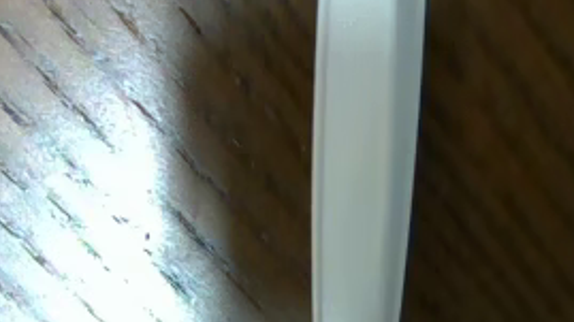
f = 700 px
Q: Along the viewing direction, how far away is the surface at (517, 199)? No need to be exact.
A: Around 76 millimetres
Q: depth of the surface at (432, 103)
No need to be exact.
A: Around 73 millimetres
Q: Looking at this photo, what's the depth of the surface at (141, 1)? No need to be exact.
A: Around 73 millimetres
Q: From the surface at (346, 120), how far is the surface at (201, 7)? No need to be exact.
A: Around 18 millimetres
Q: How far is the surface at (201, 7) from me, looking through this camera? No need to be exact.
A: Around 72 millimetres
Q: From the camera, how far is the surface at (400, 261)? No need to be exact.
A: Around 78 millimetres
